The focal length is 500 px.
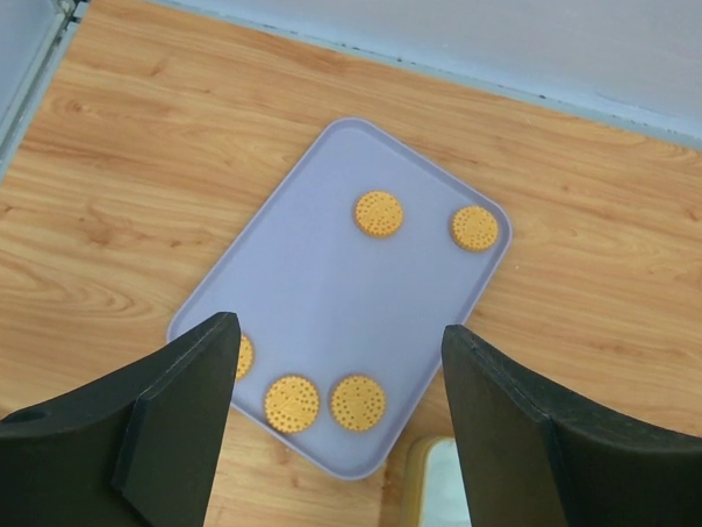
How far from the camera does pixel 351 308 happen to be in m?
0.471

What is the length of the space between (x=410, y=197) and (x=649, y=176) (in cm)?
28.3

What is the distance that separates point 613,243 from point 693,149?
6.97 inches

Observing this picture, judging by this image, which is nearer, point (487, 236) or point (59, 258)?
point (59, 258)

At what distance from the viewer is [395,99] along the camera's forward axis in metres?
0.557

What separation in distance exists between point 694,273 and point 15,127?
0.738 m

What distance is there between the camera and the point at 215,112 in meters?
0.522

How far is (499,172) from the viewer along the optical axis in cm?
54.5

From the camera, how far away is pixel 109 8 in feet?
1.792

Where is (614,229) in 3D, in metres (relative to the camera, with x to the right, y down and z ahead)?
(0.282, -0.036, 0.542)

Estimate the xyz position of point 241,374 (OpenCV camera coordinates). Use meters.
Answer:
(-0.095, 0.095, 0.431)

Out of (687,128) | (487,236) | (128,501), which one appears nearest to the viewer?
(128,501)

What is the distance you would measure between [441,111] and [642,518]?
54.7 cm

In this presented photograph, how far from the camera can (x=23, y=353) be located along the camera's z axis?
1.386 ft

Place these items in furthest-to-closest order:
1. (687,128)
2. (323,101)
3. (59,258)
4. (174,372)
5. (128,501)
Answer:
(687,128) → (323,101) → (59,258) → (174,372) → (128,501)

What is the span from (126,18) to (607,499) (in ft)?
2.083

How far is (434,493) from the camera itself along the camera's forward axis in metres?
0.398

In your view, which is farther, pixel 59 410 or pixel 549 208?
pixel 549 208

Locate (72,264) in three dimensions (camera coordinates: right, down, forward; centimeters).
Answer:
(-25.5, 0.1, 45.2)

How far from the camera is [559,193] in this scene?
1.794 feet

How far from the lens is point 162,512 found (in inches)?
3.51

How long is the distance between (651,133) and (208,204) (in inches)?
20.30

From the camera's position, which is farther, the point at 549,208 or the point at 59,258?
the point at 549,208
